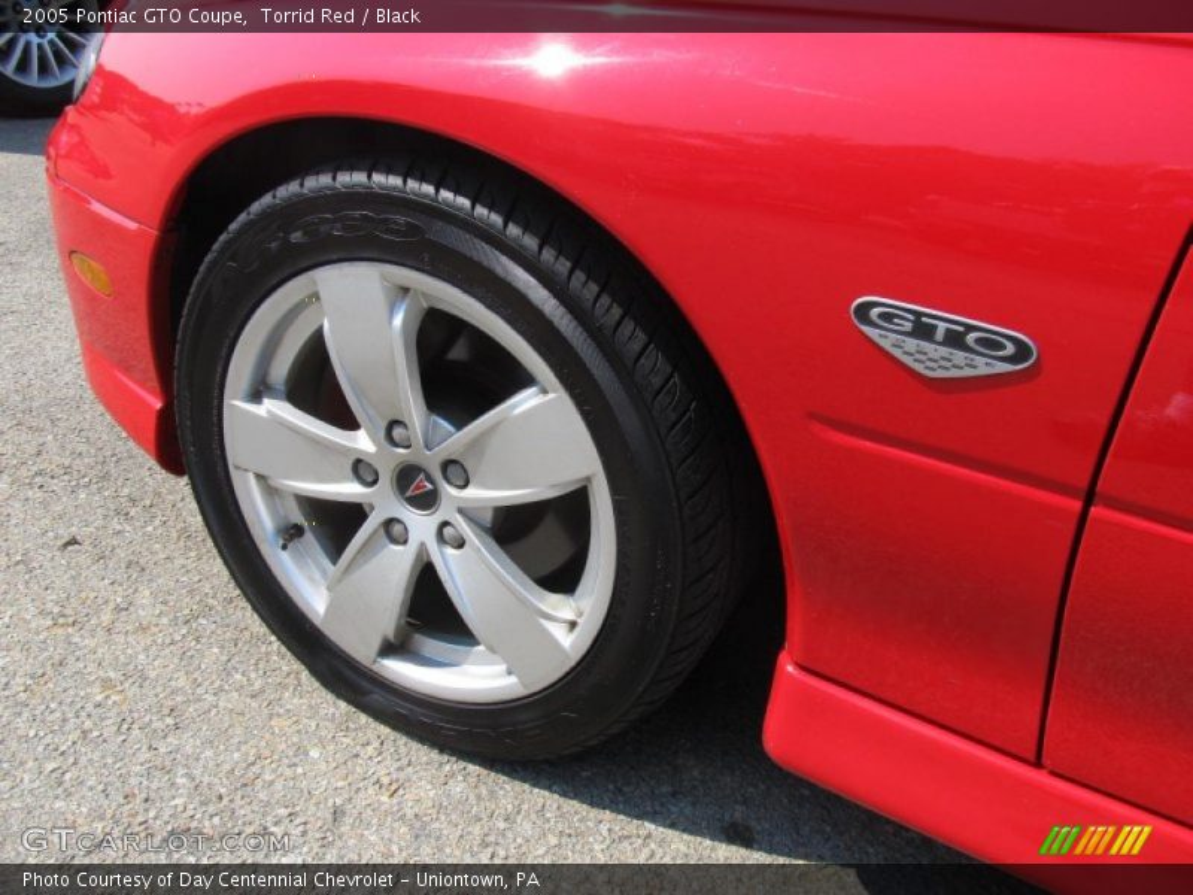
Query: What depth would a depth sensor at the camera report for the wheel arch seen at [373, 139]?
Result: The depth of the wheel arch seen at [373, 139] is 1.82 meters.
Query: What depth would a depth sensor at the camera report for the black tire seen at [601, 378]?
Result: The depth of the black tire seen at [601, 378] is 1.65 meters.
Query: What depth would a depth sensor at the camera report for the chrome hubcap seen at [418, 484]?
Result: The depth of the chrome hubcap seen at [418, 484] is 1.83 meters.
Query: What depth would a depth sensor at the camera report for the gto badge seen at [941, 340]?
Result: The depth of the gto badge seen at [941, 340] is 1.47 meters.
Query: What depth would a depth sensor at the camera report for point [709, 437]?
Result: The depth of point [709, 437] is 1.66 meters.
